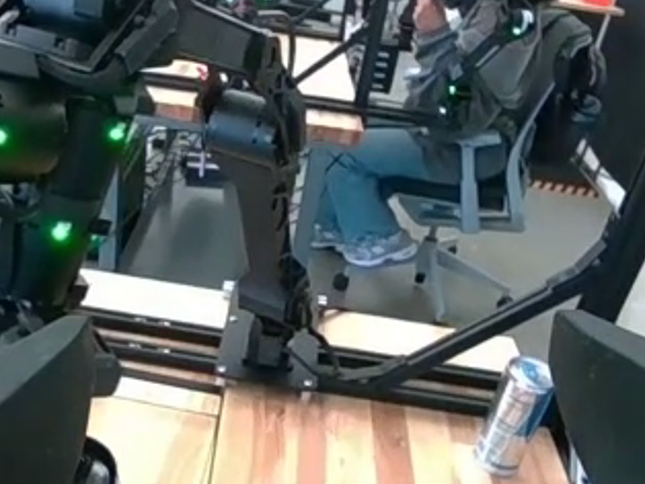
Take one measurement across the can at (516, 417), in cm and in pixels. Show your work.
Physical span ≈ 5.2 cm
Edges: (492, 408), (538, 425)
Span in the image = sqrt((538 - 492)^2 + (425 - 408)^2) = 49 px
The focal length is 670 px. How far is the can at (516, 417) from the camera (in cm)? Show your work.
Depth = focal length * physical span / span in the image = 670 * 5.2 / 49 = 71.1 cm
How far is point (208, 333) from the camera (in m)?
0.90
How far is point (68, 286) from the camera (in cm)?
38.2
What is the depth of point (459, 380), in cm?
88.5
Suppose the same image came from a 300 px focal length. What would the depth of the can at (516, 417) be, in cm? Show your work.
Depth = focal length * physical span / span in the image = 300 * 5.2 / 49 = 31.8 cm
